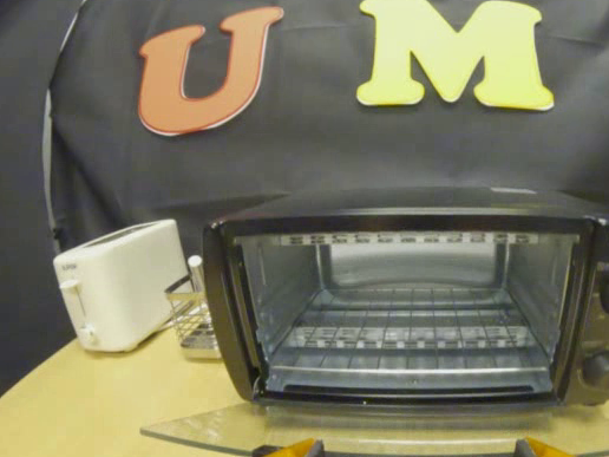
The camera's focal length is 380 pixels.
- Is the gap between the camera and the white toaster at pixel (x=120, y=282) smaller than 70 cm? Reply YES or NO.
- YES
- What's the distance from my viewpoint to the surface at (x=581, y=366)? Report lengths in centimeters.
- 21.5 cm.
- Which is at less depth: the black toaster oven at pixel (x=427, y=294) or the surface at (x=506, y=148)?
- Closer: the black toaster oven at pixel (x=427, y=294)
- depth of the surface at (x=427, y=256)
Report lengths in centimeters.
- Somewhere near 45.5 cm.
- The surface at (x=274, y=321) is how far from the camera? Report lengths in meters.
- Approximately 0.342 m.
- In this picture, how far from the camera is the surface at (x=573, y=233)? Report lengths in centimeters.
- The camera is 21.3 cm from the surface at (x=573, y=233).
